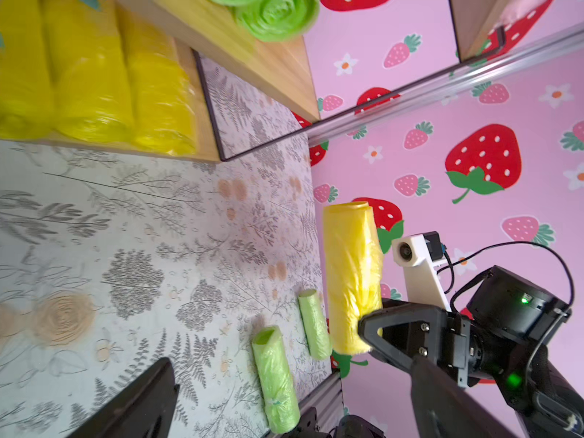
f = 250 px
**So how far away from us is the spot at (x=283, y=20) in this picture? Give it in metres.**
0.166 metres

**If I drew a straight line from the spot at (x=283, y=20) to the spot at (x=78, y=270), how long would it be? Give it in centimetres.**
24.1 centimetres

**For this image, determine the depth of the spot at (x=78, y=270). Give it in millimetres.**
207 millimetres

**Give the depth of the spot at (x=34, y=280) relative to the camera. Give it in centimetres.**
18.3 centimetres

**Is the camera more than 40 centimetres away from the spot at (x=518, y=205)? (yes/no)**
Yes

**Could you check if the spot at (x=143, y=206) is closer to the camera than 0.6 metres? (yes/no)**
Yes

